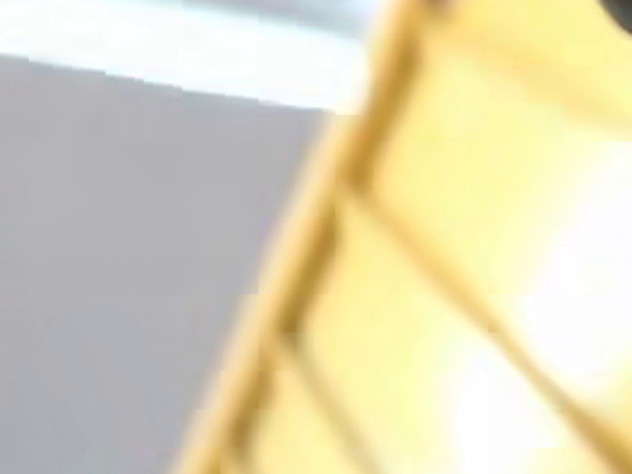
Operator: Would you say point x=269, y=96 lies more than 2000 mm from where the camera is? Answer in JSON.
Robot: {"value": false}
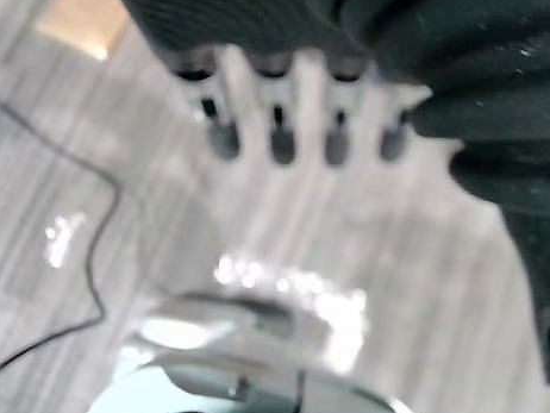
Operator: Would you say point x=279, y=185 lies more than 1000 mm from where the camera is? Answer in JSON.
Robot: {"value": false}
